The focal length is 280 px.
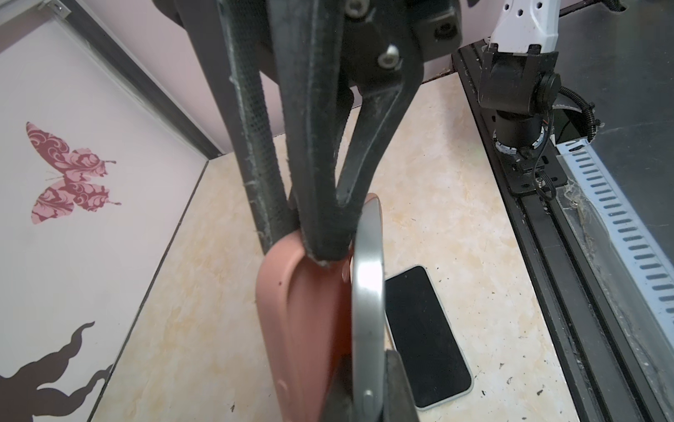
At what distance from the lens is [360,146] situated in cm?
9.4

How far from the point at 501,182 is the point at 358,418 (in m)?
0.42

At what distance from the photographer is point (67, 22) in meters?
0.65

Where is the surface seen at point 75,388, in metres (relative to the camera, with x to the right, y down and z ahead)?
(-0.452, 0.290, 0.537)

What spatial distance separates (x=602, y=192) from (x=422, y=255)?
0.24 meters

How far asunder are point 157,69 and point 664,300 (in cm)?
100.3

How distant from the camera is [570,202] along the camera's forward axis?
334 millimetres

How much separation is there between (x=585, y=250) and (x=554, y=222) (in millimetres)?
47

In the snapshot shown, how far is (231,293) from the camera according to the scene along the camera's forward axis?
524mm

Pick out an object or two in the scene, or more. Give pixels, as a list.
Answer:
- silver-edged phone (366, 284)
- salmon-pink rubbery phone case (301, 319)

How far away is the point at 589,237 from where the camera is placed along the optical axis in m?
0.30

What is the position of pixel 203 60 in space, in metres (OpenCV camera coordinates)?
(-0.037, -0.040, 0.083)

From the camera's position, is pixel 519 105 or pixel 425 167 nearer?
pixel 519 105

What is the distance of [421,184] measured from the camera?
0.46 m

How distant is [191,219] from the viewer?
723 mm

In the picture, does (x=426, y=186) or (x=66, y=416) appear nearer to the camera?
(x=426, y=186)

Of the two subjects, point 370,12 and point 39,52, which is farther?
point 39,52

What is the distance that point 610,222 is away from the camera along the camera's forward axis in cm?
30.4
